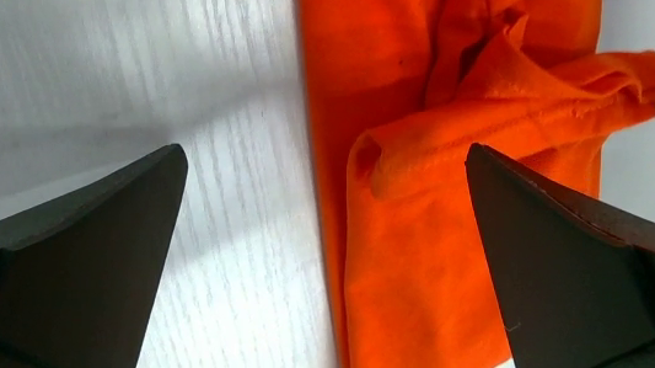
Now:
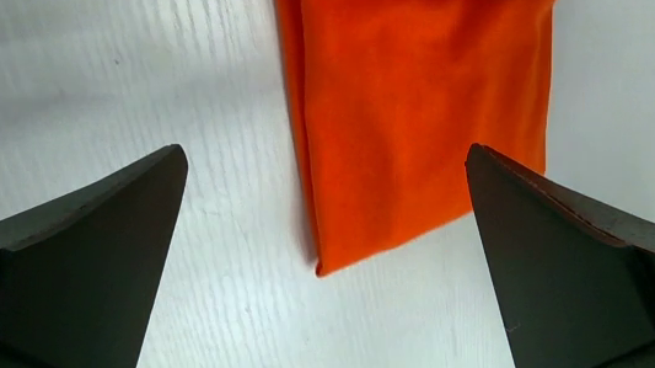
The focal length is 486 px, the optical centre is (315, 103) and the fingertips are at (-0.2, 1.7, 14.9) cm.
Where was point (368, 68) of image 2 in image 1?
[413, 248]
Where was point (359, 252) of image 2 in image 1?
out of view
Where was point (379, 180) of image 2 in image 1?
[420, 350]
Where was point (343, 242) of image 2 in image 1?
out of view
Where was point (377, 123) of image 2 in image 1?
[421, 299]
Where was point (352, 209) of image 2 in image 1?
out of view
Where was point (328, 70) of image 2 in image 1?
[372, 257]
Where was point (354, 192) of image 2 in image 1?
[393, 364]
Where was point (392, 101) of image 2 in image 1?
[437, 275]
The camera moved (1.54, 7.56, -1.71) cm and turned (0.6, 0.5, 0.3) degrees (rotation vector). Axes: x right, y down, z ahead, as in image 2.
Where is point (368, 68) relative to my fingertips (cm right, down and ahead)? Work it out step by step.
Same point in image 1: (413, 248)
Lens distortion: small
With the camera's turn undone = (413, 248) rotated by (-0.6, -0.5, -0.3) degrees = (410, 253)
Shift in y = 253 - 68 = 185 px
Pixels from centre = 253 - 103 = 150 px
Depth = (focal length * move down - pixels from centre * move ahead) / shift = (486 * 7.56 - 150 * (-1.71)) / 185 = (3674.16 - (-256.5)) / 185 = 3930.66 / 185 = 21.2 cm
Right of the camera = (x - centre x) * depth / focal length = (368 - 315) * 21.2 / 486 = 2.3 cm
Down from the camera = (y - centre y) * depth / focal length = (68 - 103) * 21.2 / 486 = -1.5 cm
Offset = (right, down, depth) - fingertips = (2.3, -1.5, 21.2) - (-0.2, 1.7, 14.9) = (2.5, -3.2, 6.3) cm
Would the fingertips close on that exact spot? no
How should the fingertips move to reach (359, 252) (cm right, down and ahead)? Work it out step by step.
Same point in image 1: out of view, so can't triangulate
Depth ~ 24.6 cm
Right of the camera = (x - centre x) * depth / focal length = (359 - 315) * 24.6 / 486 = 2.2 cm
Down from the camera = (y - centre y) * depth / focal length = (252 - 103) * 24.6 / 486 = 7.5 cm
Offset = (right, down, depth) - fingertips = (2.2, 7.5, 24.6) - (-0.2, 1.7, 14.9) = (2.4, 5.8, 9.7) cm
Would the fingertips close on that exact spot? no
